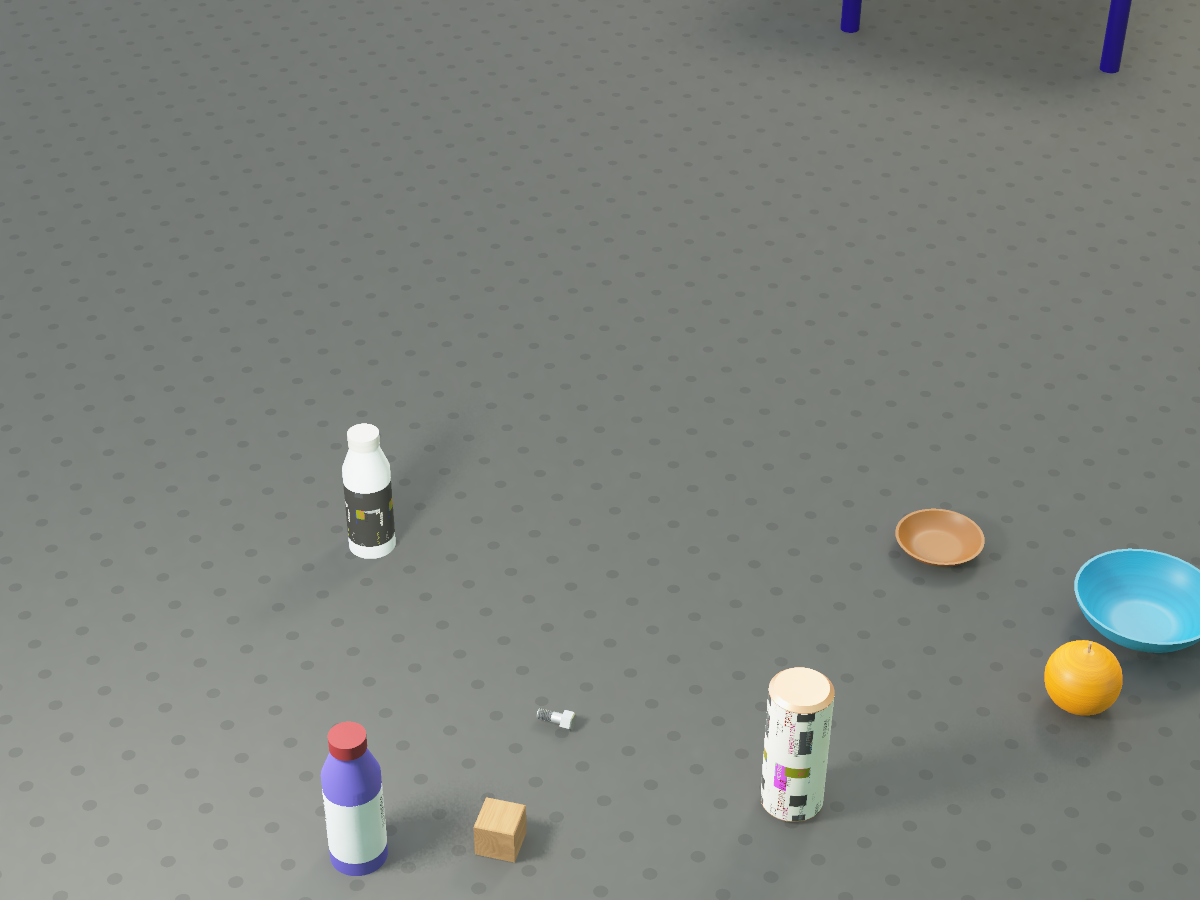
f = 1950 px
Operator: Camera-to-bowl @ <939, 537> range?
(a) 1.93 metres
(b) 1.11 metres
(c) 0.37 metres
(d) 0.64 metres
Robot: a
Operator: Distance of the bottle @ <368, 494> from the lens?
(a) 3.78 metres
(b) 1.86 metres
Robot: b
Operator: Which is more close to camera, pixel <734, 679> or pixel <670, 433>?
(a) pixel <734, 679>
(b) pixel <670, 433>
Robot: a
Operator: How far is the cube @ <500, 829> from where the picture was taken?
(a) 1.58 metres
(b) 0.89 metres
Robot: a
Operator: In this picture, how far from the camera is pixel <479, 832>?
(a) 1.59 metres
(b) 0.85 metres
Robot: a
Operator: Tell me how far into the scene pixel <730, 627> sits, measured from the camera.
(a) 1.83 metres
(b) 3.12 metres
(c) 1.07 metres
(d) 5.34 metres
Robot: a
